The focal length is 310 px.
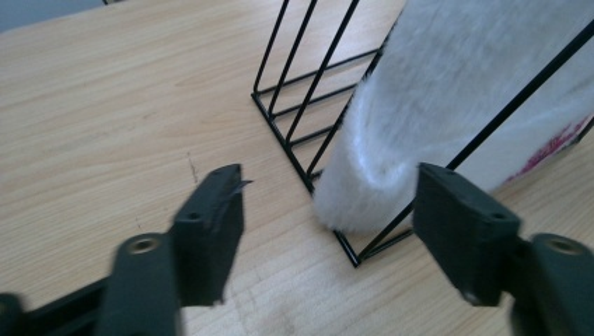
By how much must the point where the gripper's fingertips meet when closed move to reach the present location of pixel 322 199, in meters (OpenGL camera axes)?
(0.005, -0.010, -0.058)

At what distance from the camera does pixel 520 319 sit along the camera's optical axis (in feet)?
0.22

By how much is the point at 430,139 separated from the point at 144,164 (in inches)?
7.63

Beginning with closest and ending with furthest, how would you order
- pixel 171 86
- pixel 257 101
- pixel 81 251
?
pixel 81 251 → pixel 257 101 → pixel 171 86

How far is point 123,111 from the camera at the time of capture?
25.5 centimetres

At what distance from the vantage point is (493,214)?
0.240 ft

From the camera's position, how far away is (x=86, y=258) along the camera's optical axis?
0.19m

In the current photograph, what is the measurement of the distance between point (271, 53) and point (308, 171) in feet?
0.47

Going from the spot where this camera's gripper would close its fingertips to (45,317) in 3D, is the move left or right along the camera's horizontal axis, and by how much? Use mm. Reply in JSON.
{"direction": "left", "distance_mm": 60}

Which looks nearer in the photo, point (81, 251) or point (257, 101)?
point (81, 251)

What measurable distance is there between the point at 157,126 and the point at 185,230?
0.20m

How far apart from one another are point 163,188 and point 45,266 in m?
0.08

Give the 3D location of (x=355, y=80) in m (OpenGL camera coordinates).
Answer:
(0.050, 0.077, -0.266)

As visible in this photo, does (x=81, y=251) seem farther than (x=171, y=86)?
No

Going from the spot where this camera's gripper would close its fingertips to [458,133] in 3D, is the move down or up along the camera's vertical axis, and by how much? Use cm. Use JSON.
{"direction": "up", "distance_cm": 2.3}

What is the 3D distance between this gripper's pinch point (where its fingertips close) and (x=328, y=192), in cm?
5.0

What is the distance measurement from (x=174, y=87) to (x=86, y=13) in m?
0.19

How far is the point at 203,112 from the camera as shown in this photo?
0.25m

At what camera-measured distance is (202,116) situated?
0.815 feet

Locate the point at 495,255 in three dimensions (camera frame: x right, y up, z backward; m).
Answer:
(0.048, -0.021, -0.073)

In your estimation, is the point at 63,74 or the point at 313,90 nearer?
the point at 313,90

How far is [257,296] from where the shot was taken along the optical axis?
0.564ft

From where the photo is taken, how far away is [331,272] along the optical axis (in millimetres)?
178

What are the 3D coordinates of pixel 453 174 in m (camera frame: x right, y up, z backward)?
(0.048, -0.002, -0.094)

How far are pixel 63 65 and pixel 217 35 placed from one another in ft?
0.49

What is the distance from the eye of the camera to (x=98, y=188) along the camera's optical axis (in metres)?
0.21

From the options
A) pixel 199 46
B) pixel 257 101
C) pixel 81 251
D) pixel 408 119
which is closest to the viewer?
pixel 408 119
